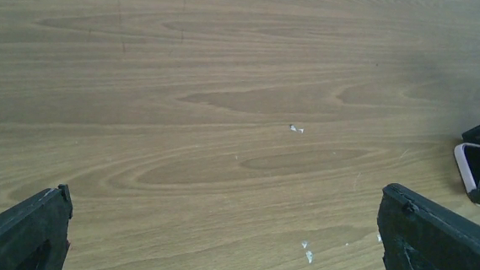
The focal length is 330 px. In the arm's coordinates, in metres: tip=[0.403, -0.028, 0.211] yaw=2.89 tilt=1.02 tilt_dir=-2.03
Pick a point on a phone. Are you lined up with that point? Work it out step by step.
Phone: at (471, 156)
Going straight down, the gripper lands at: (143, 257)
Offset right in the image ≈ 0.383 m
Offset up in the image ≈ 0.113 m
Image right, in the arm's axes = (cos(yaw), sin(yaw)) = (cos(2.89), sin(2.89)) = (-0.969, 0.249)
Image up, in the arm's axes = (-sin(yaw), cos(yaw)) = (-0.249, -0.969)
Move = offset right × image right + offset up × image up = 0.383 × (-0.969, 0.249) + 0.113 × (-0.249, -0.969) = (-0.399, -0.014) m
Target = tip + move = (0.403, -0.028) + (-0.399, -0.014) = (0.004, -0.042) m
Distance to move = √((-0.399)² + (-0.014)²) = 0.399 m
Lined up (within 0.02 m)? 0.399 ≥ 0.02, so no
